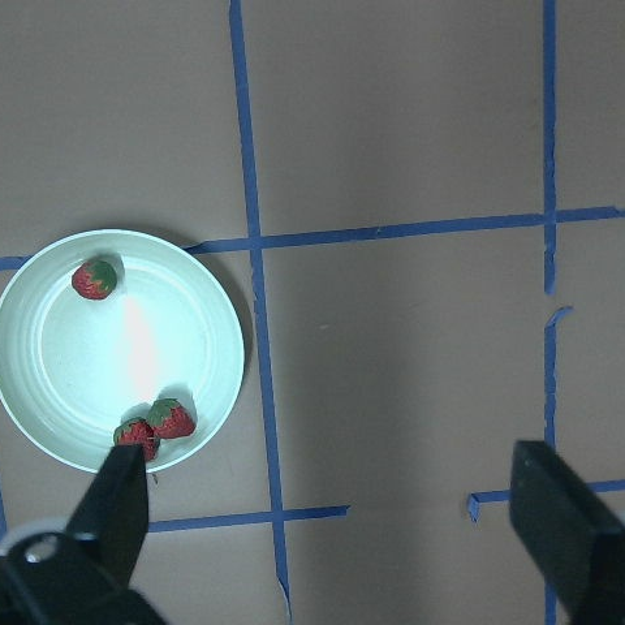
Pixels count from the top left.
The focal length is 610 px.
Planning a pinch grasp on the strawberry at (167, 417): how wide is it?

Something like 2.8 centimeters.

